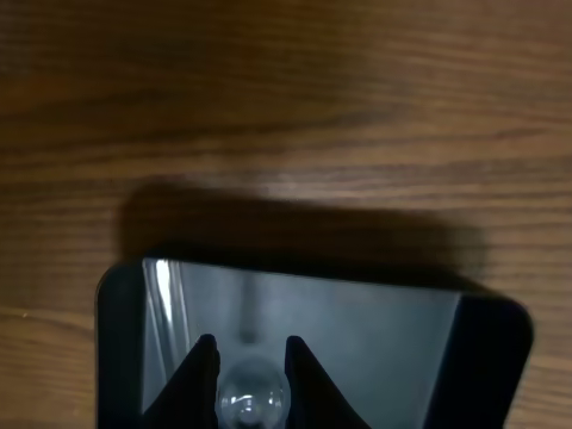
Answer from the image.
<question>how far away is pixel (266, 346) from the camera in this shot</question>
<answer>~0.208 meters</answer>
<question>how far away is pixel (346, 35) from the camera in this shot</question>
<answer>~0.179 meters</answer>
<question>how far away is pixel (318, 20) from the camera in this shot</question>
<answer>~0.175 meters</answer>
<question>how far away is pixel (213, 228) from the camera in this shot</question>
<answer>~0.188 meters</answer>
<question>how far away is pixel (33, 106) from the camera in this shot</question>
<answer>~0.167 meters</answer>
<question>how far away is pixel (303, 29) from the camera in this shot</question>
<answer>~0.175 meters</answer>
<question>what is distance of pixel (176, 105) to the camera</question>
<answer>~0.174 meters</answer>
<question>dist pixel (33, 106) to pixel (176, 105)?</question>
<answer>~0.066 meters</answer>
